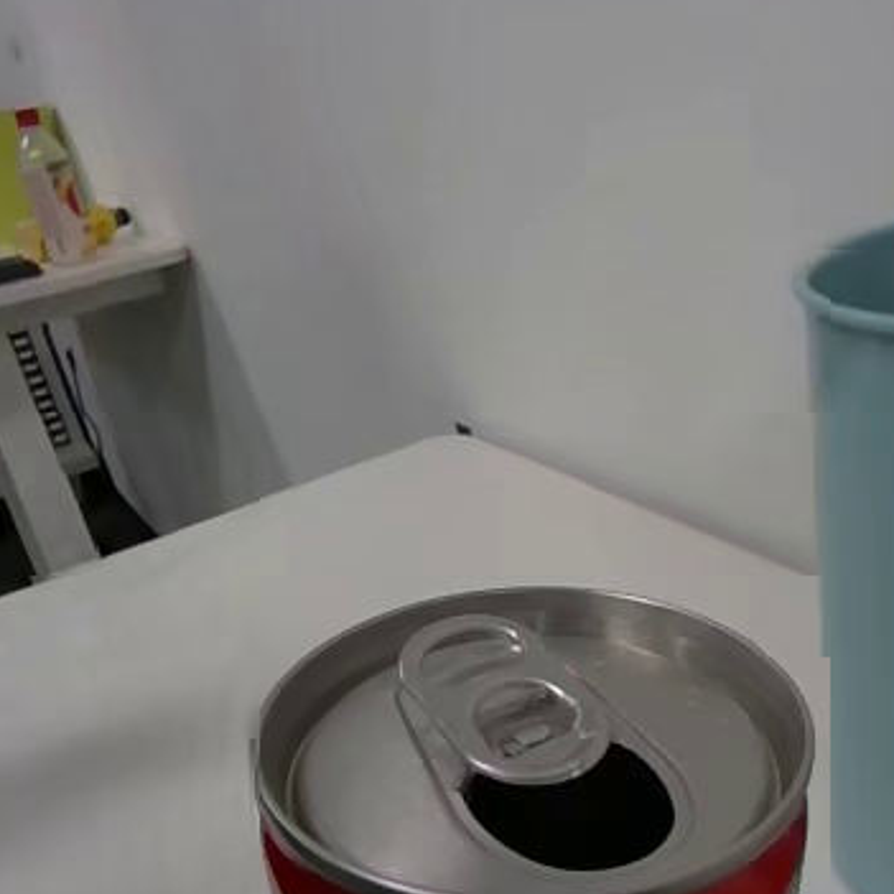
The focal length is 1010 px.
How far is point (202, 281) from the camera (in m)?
1.469
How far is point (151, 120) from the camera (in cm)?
136.1
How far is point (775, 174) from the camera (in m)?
0.503
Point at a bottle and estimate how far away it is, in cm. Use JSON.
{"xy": [47, 171], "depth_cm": 136.8}
